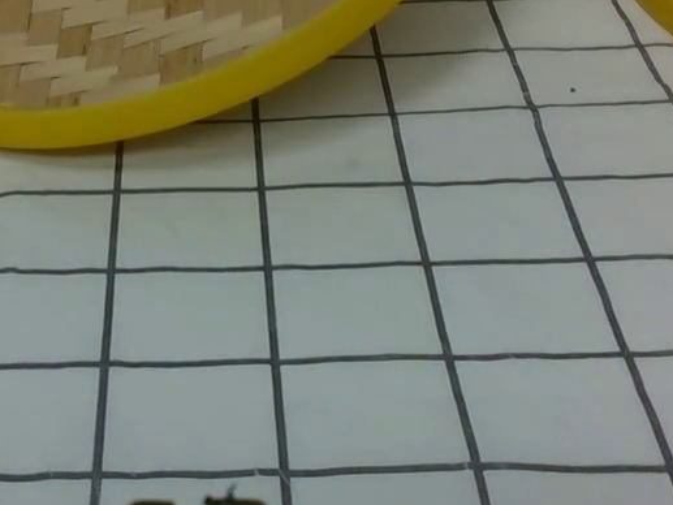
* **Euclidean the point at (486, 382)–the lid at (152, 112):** 5.3 inches.
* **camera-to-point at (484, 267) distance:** 14.1 inches.
